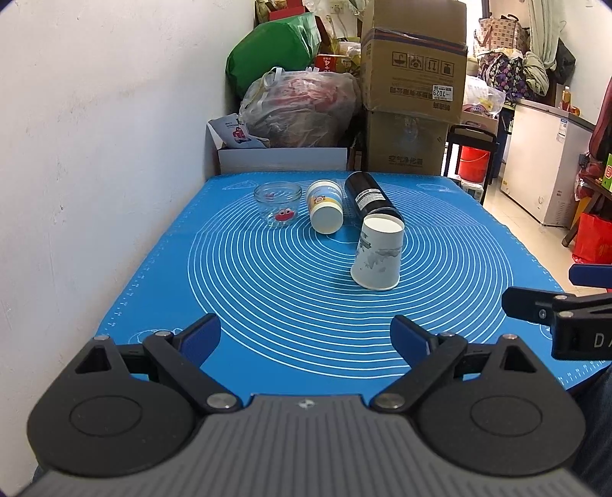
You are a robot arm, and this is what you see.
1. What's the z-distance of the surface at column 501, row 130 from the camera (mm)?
1847
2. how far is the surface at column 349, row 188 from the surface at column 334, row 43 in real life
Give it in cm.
115.7
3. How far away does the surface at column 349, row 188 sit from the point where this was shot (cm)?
52.2
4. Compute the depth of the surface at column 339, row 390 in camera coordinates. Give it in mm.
232
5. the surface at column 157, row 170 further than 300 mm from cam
yes
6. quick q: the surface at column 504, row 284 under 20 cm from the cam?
no
